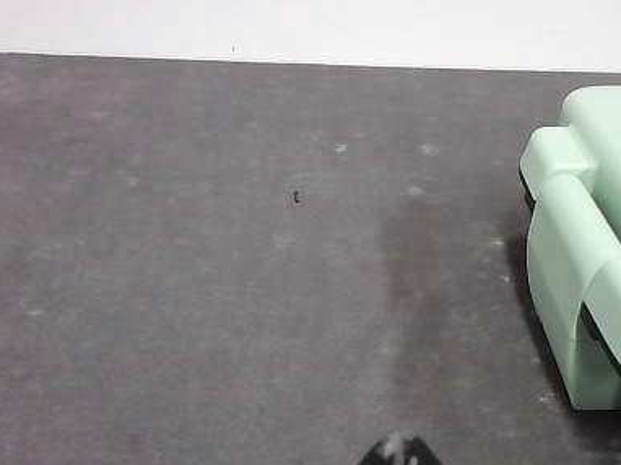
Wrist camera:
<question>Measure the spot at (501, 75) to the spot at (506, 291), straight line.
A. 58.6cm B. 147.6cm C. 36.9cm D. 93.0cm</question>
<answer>C</answer>
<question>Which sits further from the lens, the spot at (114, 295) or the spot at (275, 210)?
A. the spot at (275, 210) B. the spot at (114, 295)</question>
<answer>A</answer>
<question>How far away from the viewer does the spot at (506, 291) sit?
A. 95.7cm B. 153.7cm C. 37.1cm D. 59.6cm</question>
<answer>C</answer>
